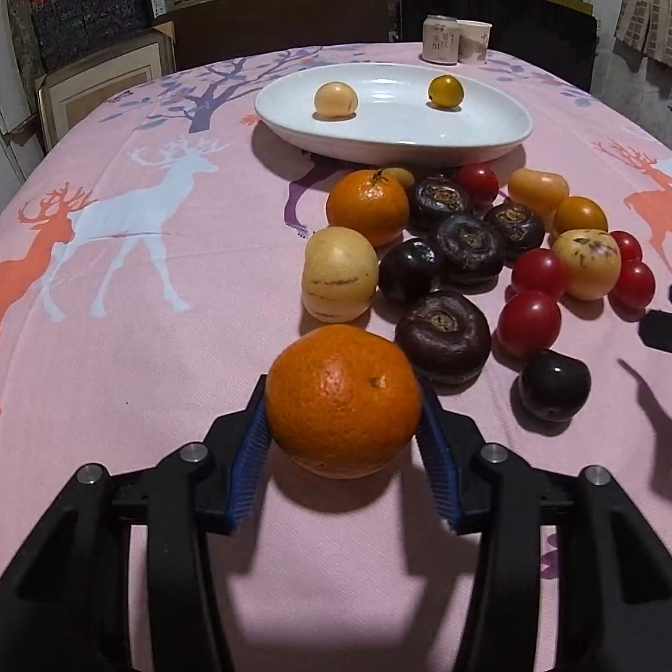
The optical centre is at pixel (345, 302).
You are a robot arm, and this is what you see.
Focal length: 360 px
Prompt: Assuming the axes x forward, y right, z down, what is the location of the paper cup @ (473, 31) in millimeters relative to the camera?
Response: [483, 232, -467]

